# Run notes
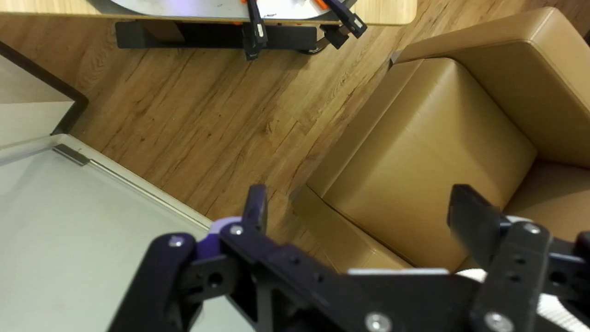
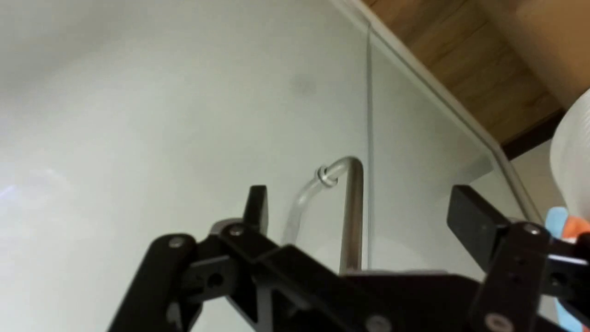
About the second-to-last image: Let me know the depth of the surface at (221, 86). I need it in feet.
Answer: 4.3 feet.
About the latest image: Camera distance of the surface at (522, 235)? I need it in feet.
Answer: 0.4 feet.
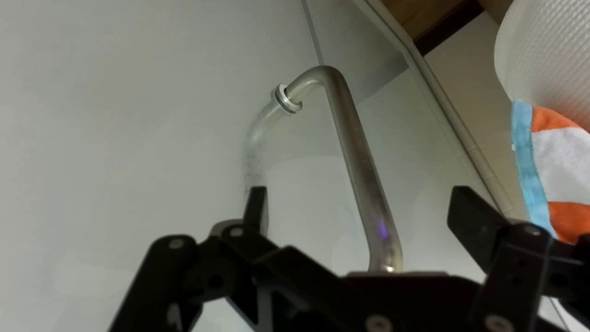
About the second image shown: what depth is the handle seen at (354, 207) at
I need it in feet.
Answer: 1.1 feet.
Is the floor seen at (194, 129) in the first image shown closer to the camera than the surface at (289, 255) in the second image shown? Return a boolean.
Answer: False
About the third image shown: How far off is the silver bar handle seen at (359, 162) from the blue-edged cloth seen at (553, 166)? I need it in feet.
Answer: 1.0 feet.
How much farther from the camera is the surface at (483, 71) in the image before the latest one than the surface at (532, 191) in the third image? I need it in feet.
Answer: 2.8 feet.
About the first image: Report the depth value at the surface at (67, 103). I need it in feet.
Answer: 3.4 feet.
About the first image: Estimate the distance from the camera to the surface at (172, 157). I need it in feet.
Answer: 4.3 feet.
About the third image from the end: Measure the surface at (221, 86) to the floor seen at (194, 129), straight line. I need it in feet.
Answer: 0.6 feet.
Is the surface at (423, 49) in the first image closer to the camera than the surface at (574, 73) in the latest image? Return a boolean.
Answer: False
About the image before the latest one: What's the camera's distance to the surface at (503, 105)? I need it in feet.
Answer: 4.4 feet.
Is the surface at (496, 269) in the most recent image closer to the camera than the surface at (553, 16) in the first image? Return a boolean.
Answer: True
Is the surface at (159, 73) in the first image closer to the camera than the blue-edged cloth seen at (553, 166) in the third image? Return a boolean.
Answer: False
